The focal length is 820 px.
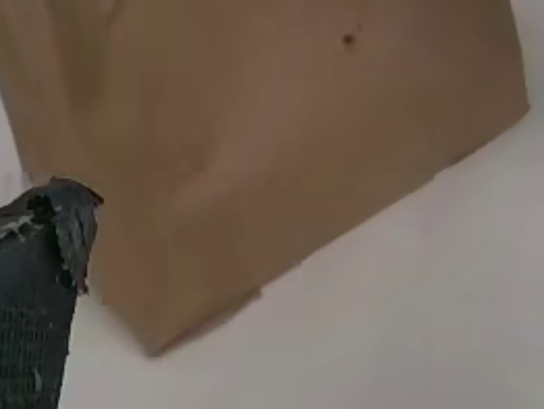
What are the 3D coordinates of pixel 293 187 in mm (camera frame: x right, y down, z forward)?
(8, -7, 304)

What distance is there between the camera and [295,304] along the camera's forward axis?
31.5 centimetres

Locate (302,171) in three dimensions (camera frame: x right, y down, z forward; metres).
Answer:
(0.011, -0.013, 0.303)

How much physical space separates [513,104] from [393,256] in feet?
0.299

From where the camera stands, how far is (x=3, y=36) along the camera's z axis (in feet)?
0.787

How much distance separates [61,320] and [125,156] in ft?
0.553

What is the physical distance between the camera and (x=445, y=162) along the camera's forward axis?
349 millimetres

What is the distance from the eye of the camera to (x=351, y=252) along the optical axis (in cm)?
33.1

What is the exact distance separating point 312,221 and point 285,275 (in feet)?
0.085

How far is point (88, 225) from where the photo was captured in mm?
106

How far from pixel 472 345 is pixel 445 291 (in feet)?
0.085

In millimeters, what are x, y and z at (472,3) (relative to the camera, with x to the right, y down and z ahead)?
(81, -82, 322)

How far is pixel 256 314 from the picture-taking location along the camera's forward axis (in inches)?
12.36

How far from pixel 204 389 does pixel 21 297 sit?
0.715ft

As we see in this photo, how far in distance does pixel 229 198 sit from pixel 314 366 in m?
0.067

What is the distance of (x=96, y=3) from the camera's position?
24.6cm

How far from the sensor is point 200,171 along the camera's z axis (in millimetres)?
278

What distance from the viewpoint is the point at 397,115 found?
0.320 metres
